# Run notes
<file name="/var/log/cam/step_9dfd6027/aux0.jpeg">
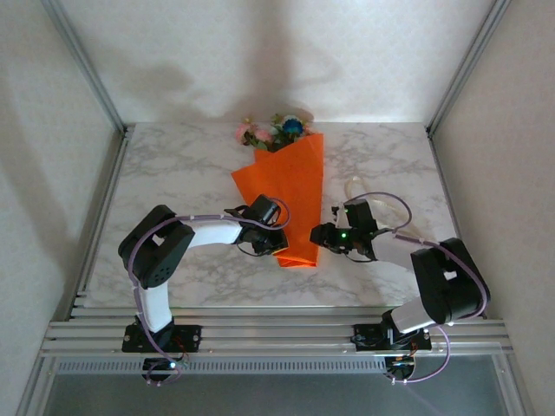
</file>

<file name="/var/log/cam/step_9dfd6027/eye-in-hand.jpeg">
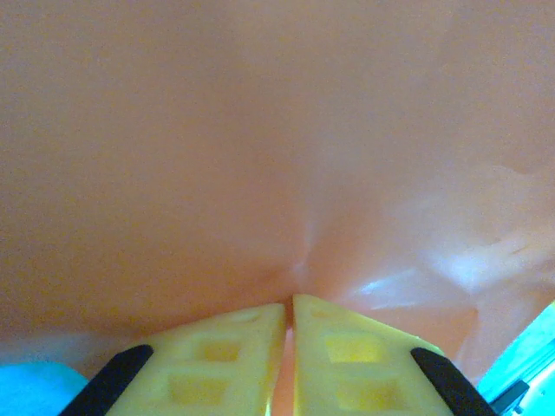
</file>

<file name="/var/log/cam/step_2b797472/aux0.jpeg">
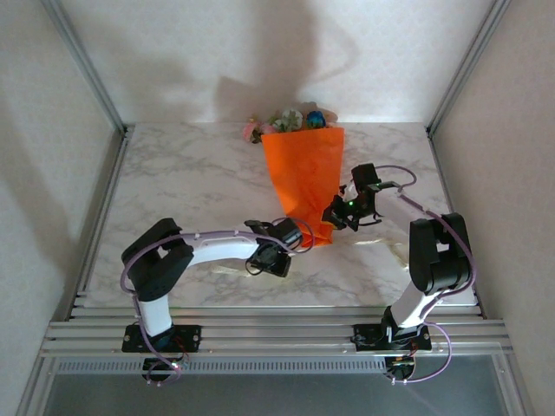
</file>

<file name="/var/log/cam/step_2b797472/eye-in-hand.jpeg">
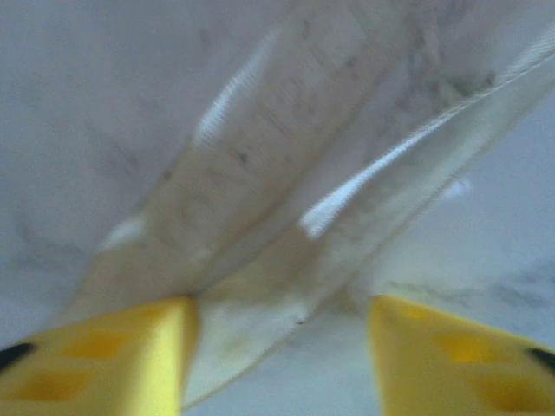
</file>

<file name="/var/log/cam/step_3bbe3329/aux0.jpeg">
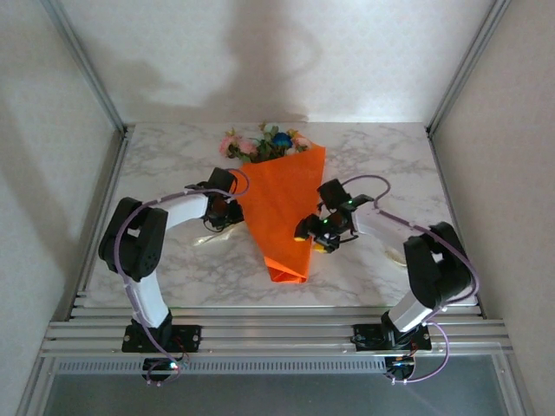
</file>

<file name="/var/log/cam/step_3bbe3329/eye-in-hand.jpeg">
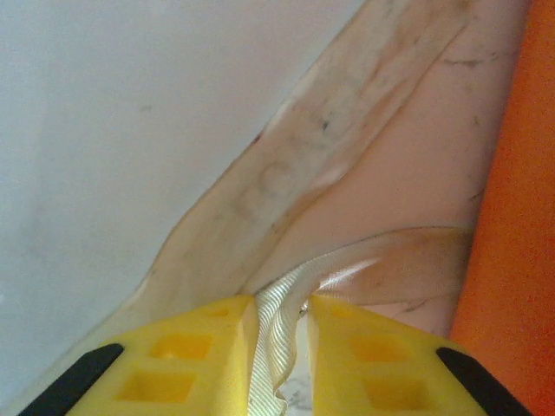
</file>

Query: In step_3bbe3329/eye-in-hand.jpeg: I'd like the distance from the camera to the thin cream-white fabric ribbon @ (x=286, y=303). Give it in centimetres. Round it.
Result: approximately 9 cm
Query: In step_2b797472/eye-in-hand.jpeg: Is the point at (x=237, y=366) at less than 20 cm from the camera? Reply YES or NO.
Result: YES
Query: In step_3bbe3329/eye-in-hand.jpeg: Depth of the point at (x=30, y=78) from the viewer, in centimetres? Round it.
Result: approximately 6 cm
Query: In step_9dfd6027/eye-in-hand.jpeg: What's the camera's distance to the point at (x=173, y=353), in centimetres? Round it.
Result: approximately 6 cm
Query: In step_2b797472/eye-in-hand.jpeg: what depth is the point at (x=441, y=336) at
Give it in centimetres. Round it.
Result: approximately 7 cm
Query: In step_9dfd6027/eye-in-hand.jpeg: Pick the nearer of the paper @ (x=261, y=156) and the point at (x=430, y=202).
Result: the paper @ (x=261, y=156)
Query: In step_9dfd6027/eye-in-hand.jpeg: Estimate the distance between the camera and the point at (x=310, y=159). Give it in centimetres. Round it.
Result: approximately 7 cm
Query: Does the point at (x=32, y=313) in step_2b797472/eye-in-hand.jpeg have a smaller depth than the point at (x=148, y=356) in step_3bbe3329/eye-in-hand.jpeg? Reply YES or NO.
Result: NO
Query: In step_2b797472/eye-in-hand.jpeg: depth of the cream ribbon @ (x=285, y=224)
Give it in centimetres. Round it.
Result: approximately 8 cm
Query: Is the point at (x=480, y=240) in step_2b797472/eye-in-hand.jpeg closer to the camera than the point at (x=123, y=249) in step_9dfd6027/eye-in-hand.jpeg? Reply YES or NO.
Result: NO
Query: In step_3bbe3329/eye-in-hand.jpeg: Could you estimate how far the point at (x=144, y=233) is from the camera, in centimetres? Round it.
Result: approximately 8 cm
